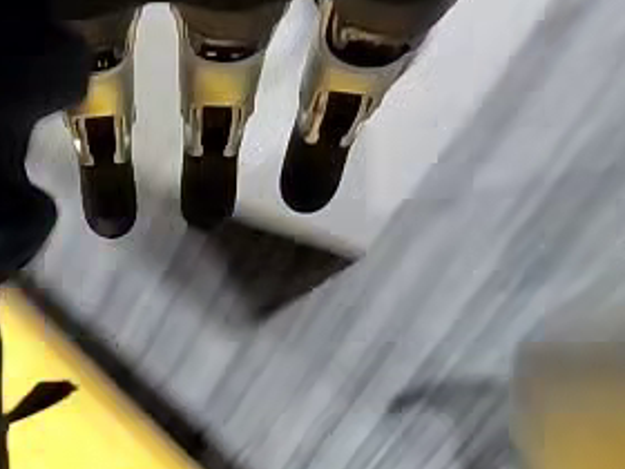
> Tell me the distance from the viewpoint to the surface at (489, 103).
roughly 624 millimetres
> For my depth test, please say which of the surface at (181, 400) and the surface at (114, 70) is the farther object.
the surface at (181, 400)
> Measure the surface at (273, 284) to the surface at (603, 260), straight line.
roughly 279 millimetres
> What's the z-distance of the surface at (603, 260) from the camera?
roughly 580 millimetres
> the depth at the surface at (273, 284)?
roughly 683 millimetres
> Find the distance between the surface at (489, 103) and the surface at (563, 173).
roughly 83 millimetres
